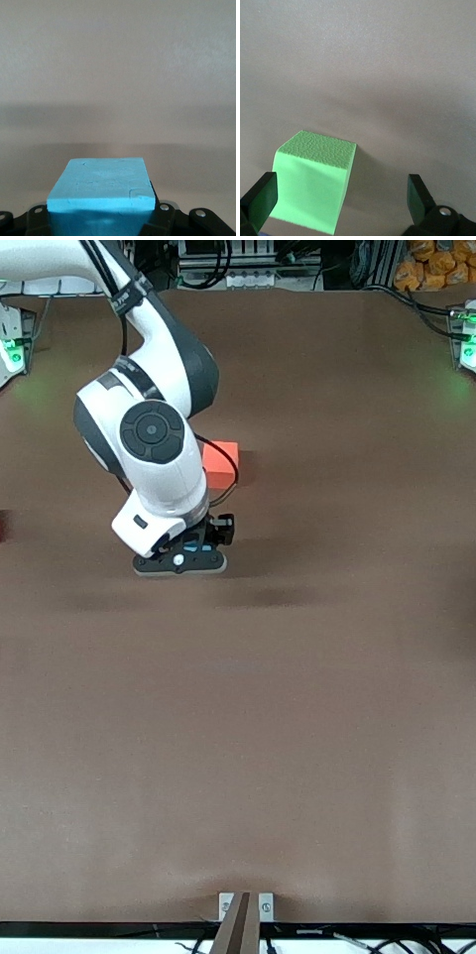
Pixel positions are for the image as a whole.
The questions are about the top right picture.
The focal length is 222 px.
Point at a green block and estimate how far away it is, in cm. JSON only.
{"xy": [312, 182], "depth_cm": 16.7}
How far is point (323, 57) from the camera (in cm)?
21.3
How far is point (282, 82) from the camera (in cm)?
22.2
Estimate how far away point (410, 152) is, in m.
0.219
